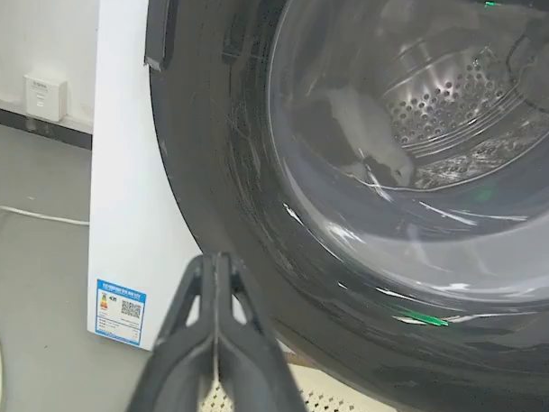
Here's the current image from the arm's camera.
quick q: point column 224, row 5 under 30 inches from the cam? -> Yes.
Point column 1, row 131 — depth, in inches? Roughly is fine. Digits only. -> 41
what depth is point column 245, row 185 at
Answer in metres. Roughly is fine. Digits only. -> 0.42
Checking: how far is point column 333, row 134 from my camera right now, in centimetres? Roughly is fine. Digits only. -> 44
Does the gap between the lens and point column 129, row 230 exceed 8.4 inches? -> Yes.
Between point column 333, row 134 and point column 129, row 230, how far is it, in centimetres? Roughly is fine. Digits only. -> 25
